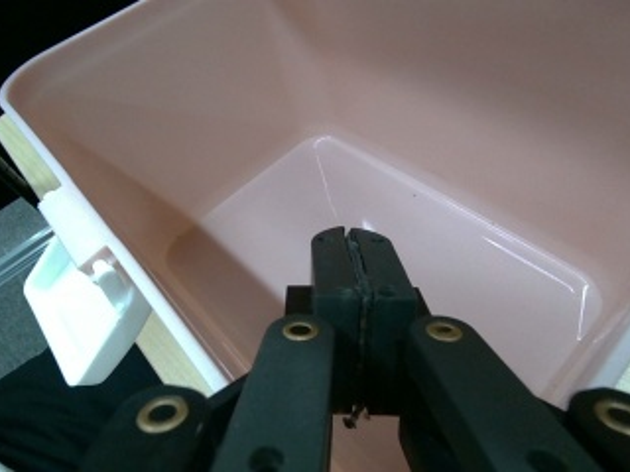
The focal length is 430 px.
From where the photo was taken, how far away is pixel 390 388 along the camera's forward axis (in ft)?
0.265

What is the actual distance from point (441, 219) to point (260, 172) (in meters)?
0.123

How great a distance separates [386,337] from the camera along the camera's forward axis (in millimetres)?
79

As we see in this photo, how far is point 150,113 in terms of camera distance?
0.215m

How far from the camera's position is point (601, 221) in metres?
0.182

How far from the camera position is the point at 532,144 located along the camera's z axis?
0.593 feet

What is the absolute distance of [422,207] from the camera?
0.248 m

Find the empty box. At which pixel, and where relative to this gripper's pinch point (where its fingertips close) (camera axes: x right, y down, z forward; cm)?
[485, 126], offset (6.9, -5.6, 8.1)

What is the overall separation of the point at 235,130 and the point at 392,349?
8.12 inches

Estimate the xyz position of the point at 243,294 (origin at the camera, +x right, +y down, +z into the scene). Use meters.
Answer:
(-0.039, 0.032, 0.235)

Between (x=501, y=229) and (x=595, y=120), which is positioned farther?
(x=501, y=229)

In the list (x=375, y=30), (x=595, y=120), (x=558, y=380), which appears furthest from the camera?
(x=375, y=30)

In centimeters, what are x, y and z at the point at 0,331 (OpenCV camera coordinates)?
(-77.7, 23.7, 104.2)

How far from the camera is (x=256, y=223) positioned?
0.264 m

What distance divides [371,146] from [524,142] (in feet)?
0.357

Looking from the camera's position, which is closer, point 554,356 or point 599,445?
point 599,445

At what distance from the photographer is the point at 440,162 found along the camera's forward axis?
0.767 feet

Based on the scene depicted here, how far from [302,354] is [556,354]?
0.542ft
